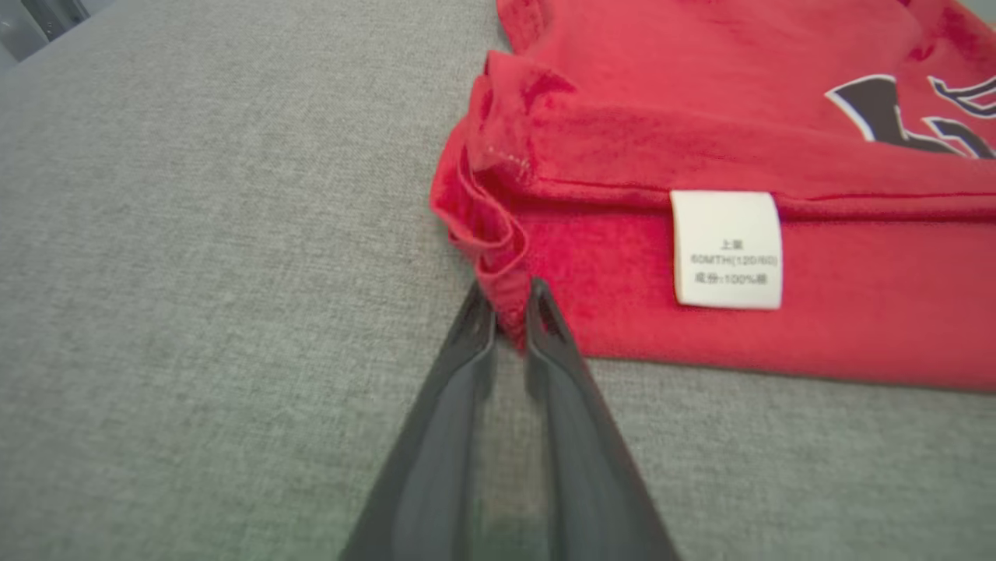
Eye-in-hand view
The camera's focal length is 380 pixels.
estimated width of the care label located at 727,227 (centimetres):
2.7
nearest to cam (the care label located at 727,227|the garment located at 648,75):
care label
